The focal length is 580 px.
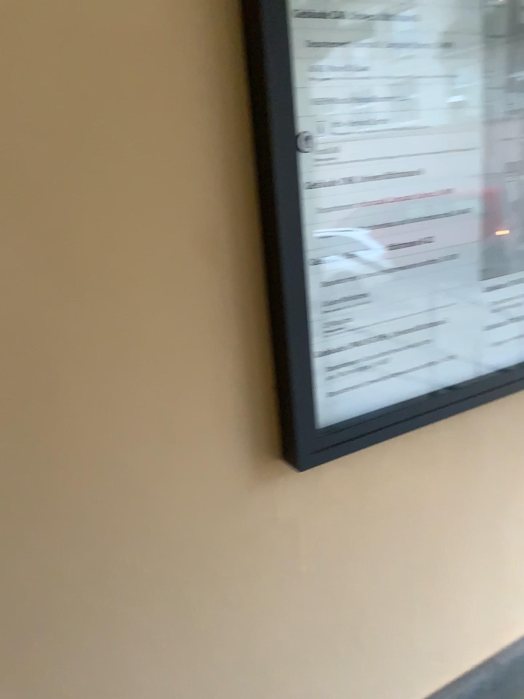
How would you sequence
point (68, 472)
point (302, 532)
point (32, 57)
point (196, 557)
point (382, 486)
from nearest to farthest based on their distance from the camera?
1. point (32, 57)
2. point (68, 472)
3. point (196, 557)
4. point (302, 532)
5. point (382, 486)

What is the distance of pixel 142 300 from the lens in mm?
894

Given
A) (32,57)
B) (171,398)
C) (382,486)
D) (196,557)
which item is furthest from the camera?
(382,486)

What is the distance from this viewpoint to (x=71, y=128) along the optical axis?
2.60 feet

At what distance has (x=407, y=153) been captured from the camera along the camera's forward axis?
1.04 meters

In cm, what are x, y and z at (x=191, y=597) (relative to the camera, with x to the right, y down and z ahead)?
(-13, 46, 106)

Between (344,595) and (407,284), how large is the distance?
688mm

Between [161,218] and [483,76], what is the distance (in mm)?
670

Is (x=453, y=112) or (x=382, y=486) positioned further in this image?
(x=382, y=486)

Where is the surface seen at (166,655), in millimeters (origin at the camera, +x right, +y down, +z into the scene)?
(-171, 568, 1058)

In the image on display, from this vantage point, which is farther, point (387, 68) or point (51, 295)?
point (387, 68)

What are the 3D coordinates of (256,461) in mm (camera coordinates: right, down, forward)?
(-8, 219, 1067)

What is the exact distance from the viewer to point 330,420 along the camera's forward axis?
1.10 metres

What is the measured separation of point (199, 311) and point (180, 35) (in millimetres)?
405

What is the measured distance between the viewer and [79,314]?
0.85 m

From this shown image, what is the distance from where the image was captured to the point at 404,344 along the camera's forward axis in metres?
1.14

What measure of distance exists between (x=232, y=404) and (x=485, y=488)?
0.73m

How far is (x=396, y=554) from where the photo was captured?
1.33 meters

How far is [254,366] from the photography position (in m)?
1.02

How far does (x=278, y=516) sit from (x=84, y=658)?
408mm

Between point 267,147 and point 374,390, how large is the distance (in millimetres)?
506

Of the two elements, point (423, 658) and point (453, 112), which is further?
point (423, 658)

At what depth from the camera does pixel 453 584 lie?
1.46 meters
